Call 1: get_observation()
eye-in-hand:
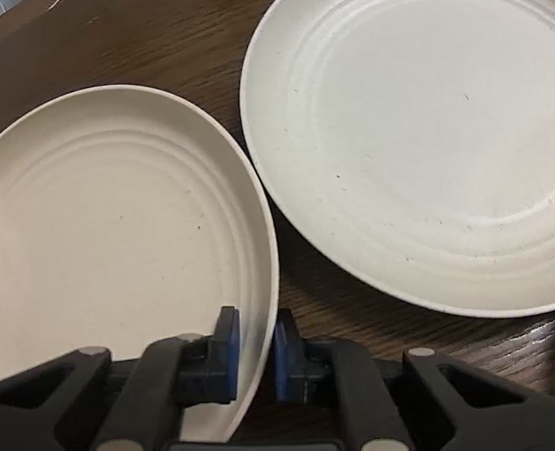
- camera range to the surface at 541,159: 173 mm
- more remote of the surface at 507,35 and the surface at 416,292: The surface at 507,35
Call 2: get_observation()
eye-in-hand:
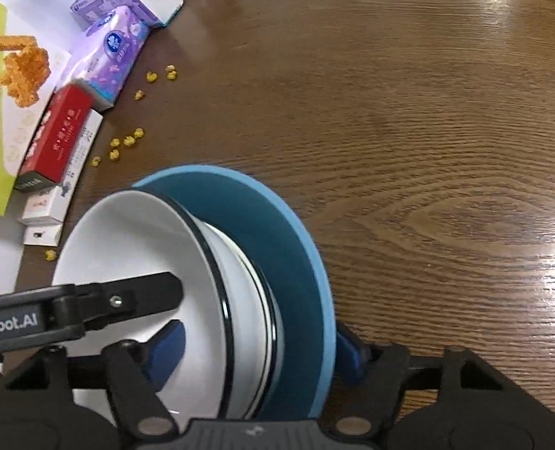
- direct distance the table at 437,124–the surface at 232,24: 249 mm
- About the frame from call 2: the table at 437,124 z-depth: 191 mm
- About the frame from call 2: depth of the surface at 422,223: 174 mm
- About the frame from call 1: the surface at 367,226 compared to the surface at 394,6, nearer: The surface at 367,226
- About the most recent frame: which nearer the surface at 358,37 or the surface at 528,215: The surface at 528,215
